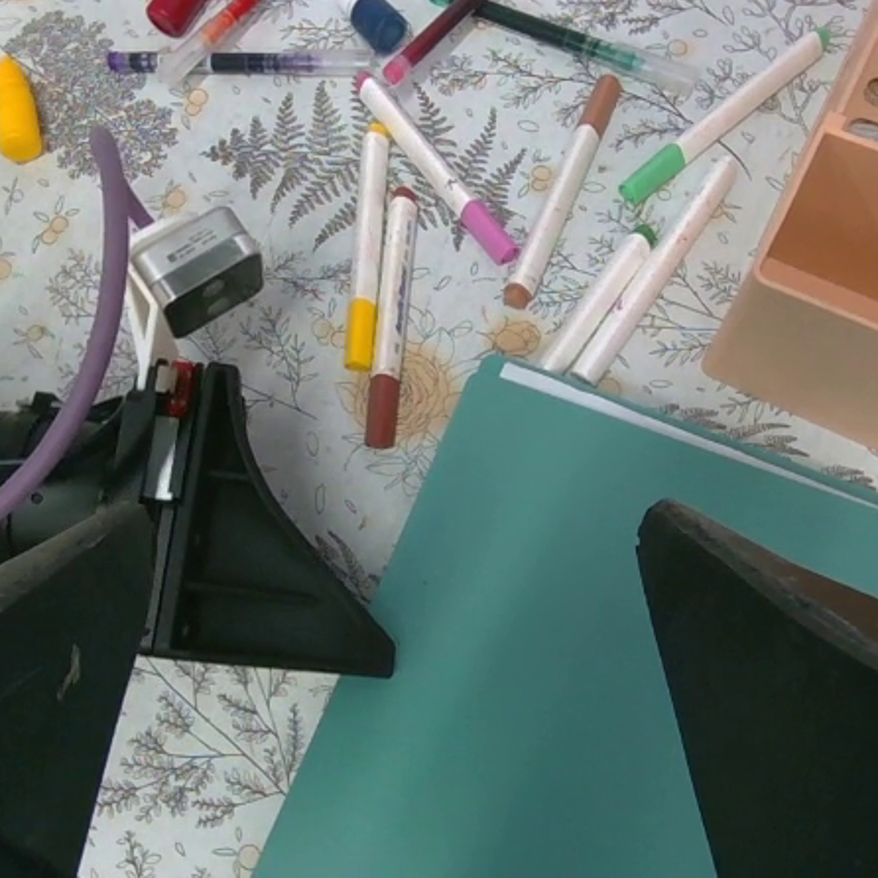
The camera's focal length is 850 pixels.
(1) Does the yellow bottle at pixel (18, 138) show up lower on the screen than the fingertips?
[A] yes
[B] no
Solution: [B]
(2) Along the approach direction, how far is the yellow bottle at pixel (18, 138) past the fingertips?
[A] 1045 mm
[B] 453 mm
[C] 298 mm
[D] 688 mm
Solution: [C]
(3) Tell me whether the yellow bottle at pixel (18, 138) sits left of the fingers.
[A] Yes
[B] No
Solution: [A]
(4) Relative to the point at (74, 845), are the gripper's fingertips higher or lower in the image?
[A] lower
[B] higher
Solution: [B]
